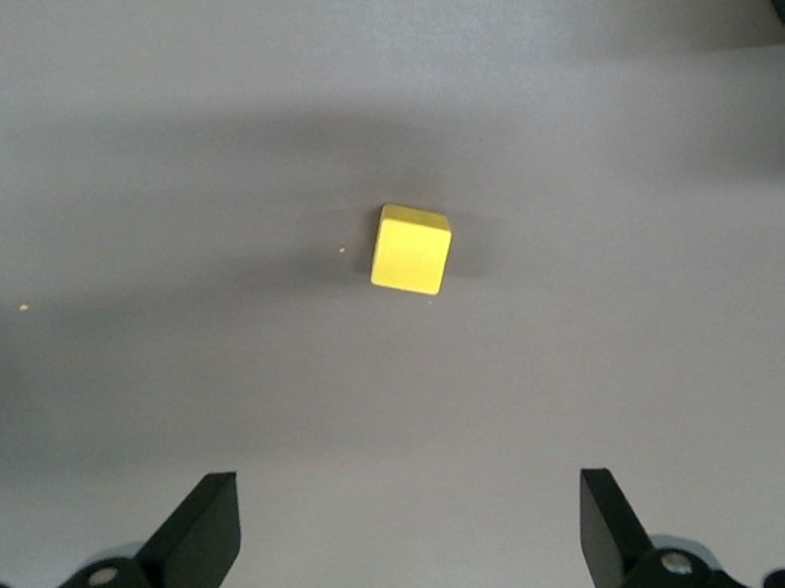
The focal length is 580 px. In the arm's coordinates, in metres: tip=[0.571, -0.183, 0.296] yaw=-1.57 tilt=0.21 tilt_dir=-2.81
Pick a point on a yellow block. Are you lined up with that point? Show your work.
Yellow block: pixel (412, 236)
Where the gripper would land: (402, 242)
Offset right in the picture ≈ 0.007 m
Offset up in the picture ≈ 0.004 m
Picture right, in the arm's axes = (cos(yaw), sin(yaw)) = (cos(-1.57), sin(-1.57)) = (0.001, -1.000)
Picture up, in the arm's axes = (-sin(yaw), cos(yaw)) = (1.000, 0.001)
Move = offset right × picture right + offset up × picture up = 0.007 × (0.001, -1.000) + 0.004 × (1.000, 0.001) = (0.004, -0.007) m
New position = tip + move = (0.571, -0.183) + (0.004, -0.007) = (0.575, -0.190) m
Distance to move = √(0.004² + (-0.007)²) = 0.008 m
Lined up (within 0.02 m)? 0.008 < 0.02, so yes
